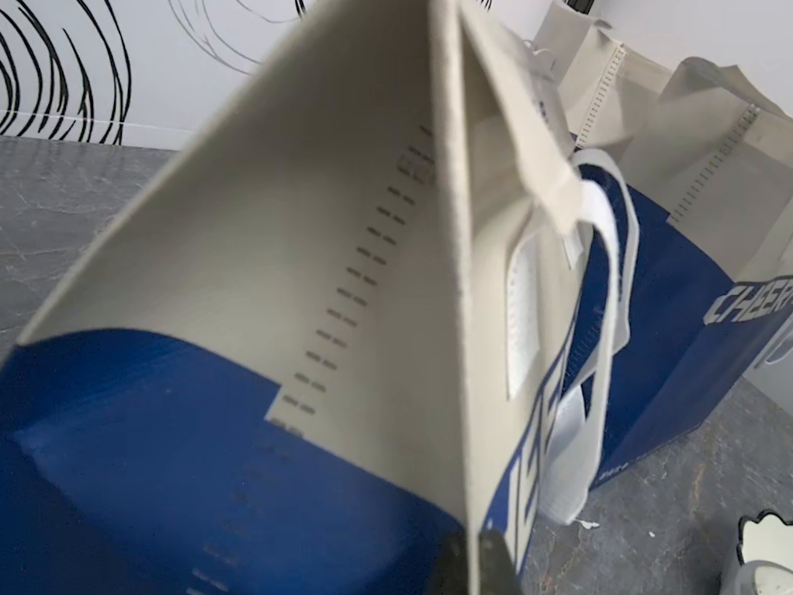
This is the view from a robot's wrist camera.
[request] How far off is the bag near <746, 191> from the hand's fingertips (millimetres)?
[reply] 284
